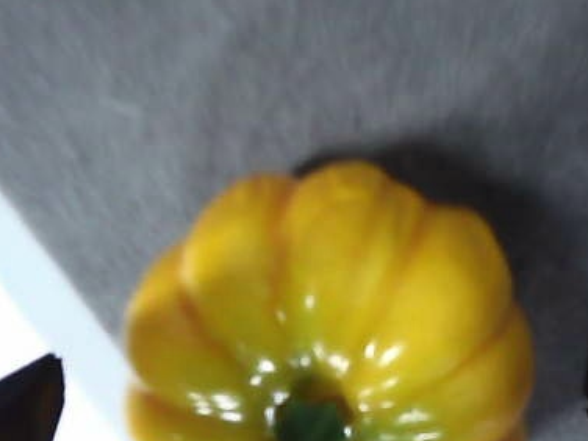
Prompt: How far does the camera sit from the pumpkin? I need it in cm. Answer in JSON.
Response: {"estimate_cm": 11.7}

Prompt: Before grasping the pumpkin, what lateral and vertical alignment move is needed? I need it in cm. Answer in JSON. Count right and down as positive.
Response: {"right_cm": 0.1, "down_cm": -0.4}

